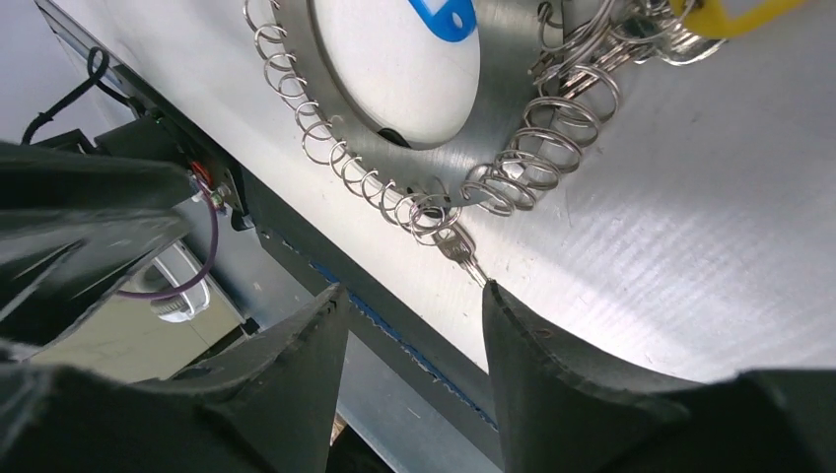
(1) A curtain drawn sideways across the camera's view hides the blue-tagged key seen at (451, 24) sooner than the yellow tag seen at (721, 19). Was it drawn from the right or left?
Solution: left
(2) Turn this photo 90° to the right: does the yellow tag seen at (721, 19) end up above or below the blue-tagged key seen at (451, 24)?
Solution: below
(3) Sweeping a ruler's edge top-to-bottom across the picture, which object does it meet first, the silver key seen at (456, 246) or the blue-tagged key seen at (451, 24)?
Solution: the blue-tagged key
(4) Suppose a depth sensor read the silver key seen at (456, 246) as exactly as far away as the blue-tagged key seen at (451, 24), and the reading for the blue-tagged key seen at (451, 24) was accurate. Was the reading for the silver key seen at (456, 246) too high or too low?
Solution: too low
